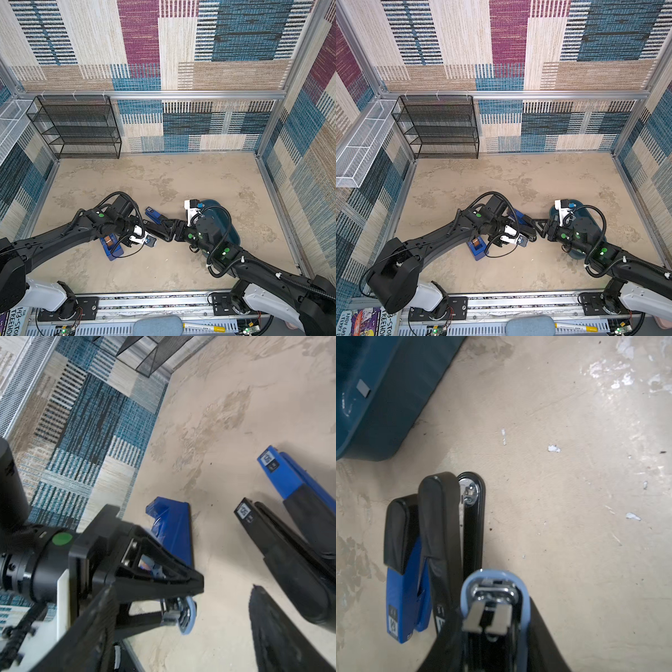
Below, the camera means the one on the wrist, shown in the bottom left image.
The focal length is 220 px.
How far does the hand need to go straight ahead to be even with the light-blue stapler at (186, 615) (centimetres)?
~4.7 centimetres
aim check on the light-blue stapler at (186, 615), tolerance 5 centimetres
no
